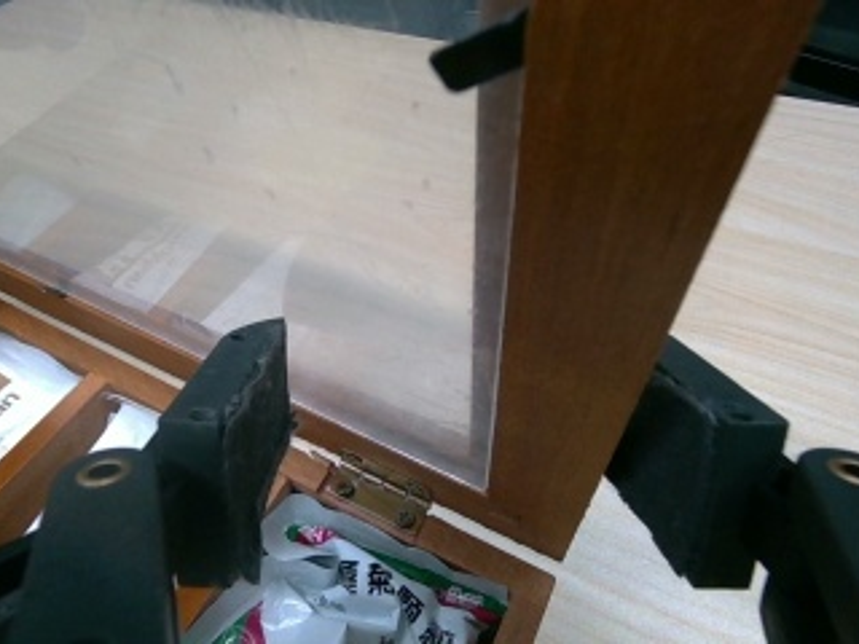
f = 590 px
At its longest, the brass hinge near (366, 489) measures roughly 2.5 centimeters.
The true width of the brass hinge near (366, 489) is 1.2 centimeters.
